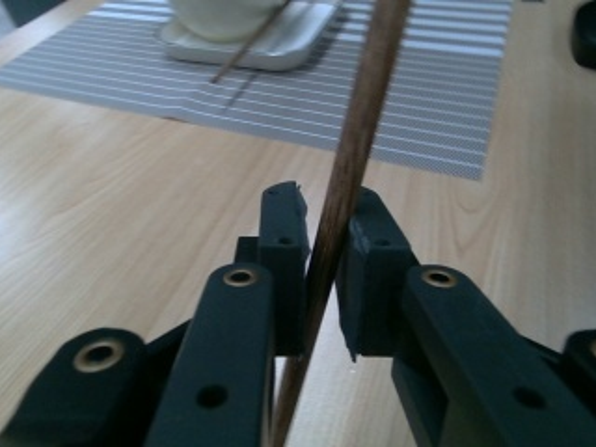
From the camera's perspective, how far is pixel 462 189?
0.767 ft

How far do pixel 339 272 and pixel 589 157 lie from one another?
22.9 cm

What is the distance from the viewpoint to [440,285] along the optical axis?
7.3 cm

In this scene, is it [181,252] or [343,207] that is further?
[181,252]

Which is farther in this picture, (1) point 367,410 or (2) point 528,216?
(2) point 528,216

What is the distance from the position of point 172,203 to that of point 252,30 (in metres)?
0.195

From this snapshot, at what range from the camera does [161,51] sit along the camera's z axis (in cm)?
37.5

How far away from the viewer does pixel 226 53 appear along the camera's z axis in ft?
1.100

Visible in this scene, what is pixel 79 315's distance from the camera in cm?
19.7

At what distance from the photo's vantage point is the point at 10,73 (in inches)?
14.56

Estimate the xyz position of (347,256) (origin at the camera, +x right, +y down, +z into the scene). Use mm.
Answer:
(11, 7, 88)

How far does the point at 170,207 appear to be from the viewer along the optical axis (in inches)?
9.47

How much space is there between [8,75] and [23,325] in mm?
290

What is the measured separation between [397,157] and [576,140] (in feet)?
0.367

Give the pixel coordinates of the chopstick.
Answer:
(351, 148)

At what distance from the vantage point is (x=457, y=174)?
0.242 m

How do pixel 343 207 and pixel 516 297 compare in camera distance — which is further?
pixel 516 297

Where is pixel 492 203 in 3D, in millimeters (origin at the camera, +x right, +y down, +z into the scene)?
(108, -11, 225)
